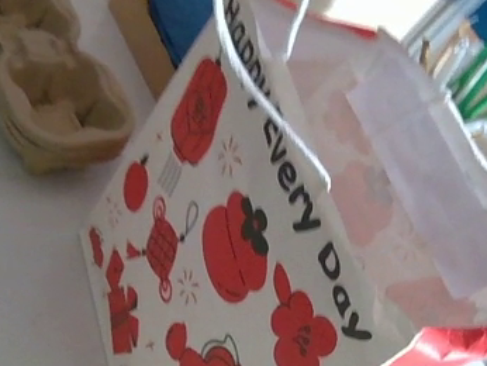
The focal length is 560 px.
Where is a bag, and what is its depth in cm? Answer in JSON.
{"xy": [270, 304], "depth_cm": 25.8}
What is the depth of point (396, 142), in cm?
34.5
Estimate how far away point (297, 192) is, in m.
0.240
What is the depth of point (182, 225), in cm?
31.9
